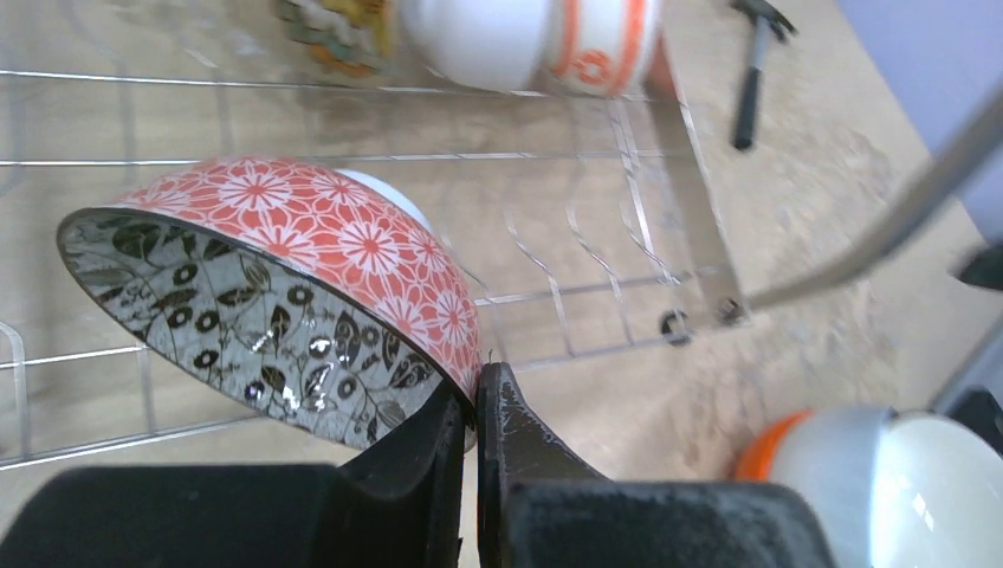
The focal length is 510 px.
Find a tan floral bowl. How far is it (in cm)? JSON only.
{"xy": [363, 310], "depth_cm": 10.0}
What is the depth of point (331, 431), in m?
0.170
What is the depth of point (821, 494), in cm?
24.8
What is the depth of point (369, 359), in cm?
16.8
